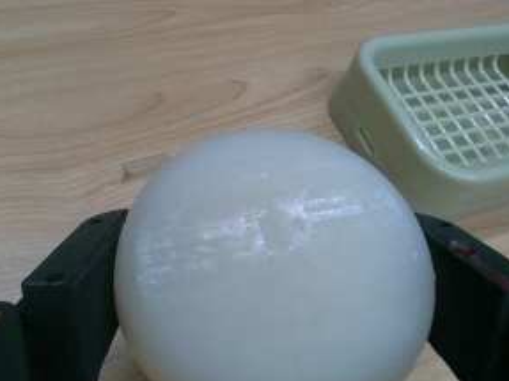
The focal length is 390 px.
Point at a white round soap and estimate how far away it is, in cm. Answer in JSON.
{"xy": [275, 273], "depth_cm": 7.1}
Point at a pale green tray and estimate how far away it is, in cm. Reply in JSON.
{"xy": [467, 105], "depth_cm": 19.3}
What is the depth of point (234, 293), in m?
0.070
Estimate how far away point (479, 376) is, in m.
0.071
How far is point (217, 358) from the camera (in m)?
0.066
